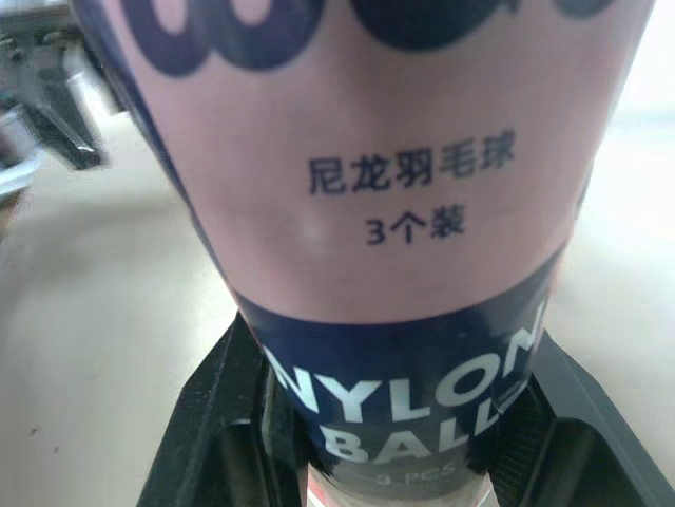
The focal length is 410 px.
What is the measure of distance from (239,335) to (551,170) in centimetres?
5.2

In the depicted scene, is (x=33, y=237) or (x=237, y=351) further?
(x=33, y=237)

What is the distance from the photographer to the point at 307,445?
0.214ft

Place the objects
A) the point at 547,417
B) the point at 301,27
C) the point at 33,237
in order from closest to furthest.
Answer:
the point at 301,27
the point at 547,417
the point at 33,237

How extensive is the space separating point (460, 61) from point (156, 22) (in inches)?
0.91

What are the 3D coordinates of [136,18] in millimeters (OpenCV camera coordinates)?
(-16, -18, 32)

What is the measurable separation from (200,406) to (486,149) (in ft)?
0.164

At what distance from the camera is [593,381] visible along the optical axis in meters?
0.063

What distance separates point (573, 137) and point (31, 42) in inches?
10.07

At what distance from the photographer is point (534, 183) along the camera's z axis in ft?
0.127

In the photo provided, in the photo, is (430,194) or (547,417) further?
(547,417)

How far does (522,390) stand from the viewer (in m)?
0.061

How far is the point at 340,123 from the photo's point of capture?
0.032 metres

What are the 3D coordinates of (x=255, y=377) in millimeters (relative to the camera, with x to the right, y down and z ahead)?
(-12, 18, 61)

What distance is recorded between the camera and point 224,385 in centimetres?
6.1

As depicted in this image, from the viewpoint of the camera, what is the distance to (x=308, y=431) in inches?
2.47

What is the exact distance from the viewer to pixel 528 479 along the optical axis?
2.42 inches

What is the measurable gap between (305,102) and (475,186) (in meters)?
0.016

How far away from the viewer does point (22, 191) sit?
0.315m

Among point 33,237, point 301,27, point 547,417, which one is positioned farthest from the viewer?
point 33,237

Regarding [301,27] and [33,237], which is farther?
[33,237]

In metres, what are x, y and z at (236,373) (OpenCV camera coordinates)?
(-0.015, 0.018, 0.062)
